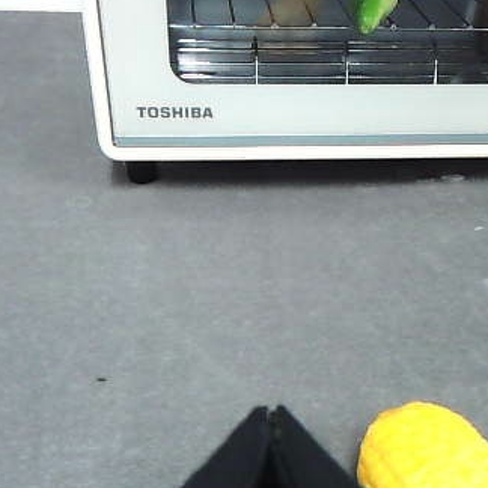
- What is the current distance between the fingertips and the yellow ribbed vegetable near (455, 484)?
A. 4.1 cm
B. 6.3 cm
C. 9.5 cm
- C
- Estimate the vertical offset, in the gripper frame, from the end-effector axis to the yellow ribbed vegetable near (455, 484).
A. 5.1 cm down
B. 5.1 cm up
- A
